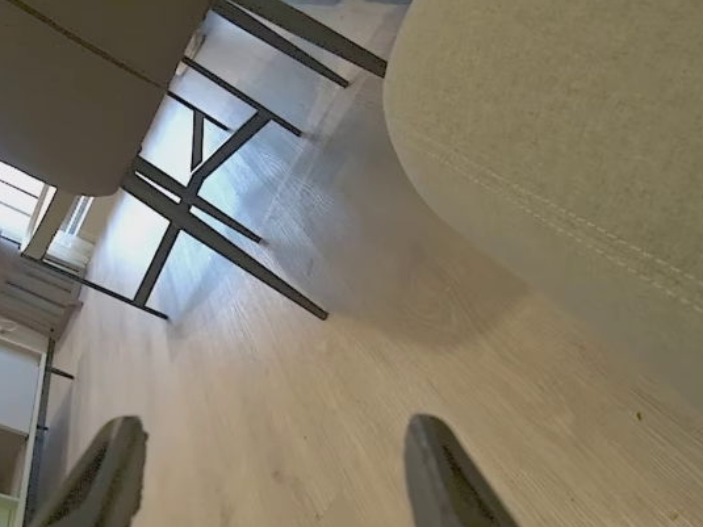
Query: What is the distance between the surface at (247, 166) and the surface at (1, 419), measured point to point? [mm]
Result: around 1318 mm
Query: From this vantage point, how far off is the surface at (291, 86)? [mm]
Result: around 1841 mm
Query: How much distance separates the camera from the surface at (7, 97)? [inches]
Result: around 32.9 in
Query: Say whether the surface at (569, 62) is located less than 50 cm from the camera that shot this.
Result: yes
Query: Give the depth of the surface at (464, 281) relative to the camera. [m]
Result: around 0.885 m
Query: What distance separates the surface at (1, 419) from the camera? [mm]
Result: around 2194 mm
